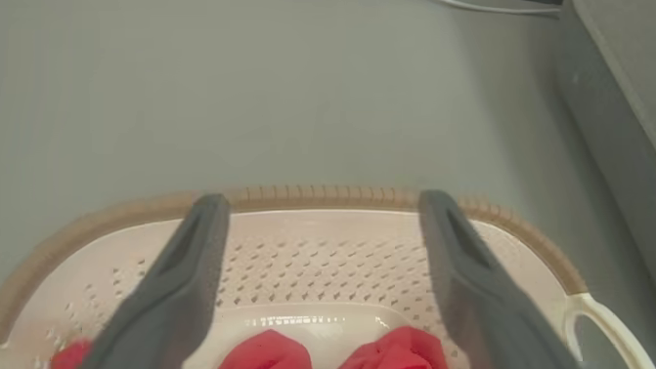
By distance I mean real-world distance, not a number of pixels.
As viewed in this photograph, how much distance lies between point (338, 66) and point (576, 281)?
304 mm

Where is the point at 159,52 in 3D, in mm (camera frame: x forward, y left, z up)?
(426, 151, 119)

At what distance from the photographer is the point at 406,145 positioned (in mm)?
470

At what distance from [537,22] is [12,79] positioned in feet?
1.988

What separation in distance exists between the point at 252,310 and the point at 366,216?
13.0 cm

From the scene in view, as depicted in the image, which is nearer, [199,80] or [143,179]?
[143,179]

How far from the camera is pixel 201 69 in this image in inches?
17.04

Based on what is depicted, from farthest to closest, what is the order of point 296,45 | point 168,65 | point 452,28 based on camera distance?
1. point 452,28
2. point 296,45
3. point 168,65

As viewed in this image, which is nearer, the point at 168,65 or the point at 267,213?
the point at 267,213

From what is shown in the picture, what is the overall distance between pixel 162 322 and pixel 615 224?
0.540 metres

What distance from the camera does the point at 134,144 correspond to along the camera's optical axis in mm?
385

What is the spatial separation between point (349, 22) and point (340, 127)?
13.7 cm

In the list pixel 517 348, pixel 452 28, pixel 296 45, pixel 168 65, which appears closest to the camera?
pixel 517 348

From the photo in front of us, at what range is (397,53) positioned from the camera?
520 mm

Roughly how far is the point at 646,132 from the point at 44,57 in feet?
1.689

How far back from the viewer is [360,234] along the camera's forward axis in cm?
28.7

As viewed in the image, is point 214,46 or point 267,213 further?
point 214,46

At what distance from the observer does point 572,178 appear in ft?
1.702

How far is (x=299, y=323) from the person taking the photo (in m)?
0.358

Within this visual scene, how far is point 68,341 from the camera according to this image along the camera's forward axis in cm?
24.8

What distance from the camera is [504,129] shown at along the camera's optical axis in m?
0.521

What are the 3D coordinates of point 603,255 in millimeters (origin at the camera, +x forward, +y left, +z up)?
(487, -276, -71)

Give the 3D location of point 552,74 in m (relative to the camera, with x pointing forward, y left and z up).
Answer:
(0.585, -0.279, 0.136)
